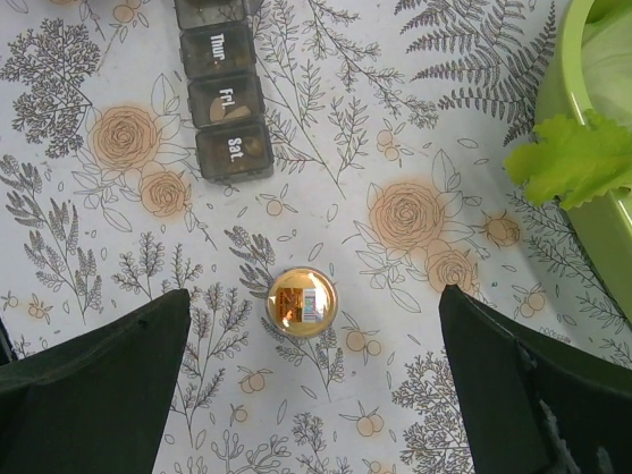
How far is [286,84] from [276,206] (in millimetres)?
74

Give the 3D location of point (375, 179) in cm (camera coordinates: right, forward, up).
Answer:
(3.4, 26.1, 3.3)

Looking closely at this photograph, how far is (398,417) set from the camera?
0.247m

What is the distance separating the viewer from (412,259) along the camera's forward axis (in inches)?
10.09

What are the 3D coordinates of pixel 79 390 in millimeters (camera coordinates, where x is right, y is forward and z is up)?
(-44, 81, -28)

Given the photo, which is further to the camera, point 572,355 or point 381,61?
point 381,61

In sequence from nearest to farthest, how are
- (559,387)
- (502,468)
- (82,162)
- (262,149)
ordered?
1. (559,387)
2. (502,468)
3. (262,149)
4. (82,162)

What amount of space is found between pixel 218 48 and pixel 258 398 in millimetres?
195

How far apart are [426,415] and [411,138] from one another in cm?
15.9

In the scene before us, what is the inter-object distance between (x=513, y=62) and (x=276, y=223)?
17.3 cm

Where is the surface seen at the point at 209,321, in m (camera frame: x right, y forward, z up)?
(-0.060, 0.252, -0.048)

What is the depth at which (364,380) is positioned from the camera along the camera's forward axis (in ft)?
0.817

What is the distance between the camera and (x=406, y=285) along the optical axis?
25.5 cm

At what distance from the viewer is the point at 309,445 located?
0.245 m

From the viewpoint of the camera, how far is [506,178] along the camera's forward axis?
26.1 cm

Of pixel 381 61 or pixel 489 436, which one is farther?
pixel 381 61

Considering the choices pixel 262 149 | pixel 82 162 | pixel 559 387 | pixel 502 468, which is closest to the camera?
pixel 559 387

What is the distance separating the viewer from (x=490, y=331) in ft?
0.347

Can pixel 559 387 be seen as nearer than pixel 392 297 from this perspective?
Yes

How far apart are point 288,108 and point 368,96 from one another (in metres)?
0.048

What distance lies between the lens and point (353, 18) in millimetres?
271

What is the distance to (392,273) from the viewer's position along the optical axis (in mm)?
255

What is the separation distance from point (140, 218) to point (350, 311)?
0.132m
